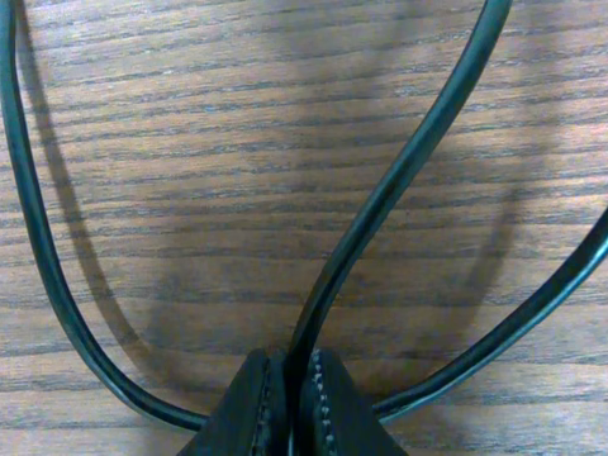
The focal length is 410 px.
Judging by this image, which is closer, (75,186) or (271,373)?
(271,373)

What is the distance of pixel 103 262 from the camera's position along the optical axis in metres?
0.107

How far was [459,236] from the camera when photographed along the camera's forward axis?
10.1cm

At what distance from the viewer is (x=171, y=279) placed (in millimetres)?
105

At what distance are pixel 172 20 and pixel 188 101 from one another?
24 mm

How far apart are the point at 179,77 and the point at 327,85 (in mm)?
40

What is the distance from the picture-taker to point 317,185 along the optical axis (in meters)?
0.105

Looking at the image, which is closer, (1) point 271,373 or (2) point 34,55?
(1) point 271,373

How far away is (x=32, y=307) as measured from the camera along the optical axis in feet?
0.352

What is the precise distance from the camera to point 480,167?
10.2cm

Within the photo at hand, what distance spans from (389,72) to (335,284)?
2.21 inches

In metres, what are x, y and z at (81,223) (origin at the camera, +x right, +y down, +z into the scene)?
(-0.060, -0.001, 0.109)

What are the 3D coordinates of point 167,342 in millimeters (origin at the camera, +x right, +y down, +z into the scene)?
(-35, 29, 104)

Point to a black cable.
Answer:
(394,190)

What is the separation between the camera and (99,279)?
107 mm

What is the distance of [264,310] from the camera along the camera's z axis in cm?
10.3

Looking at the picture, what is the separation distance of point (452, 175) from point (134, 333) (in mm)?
90
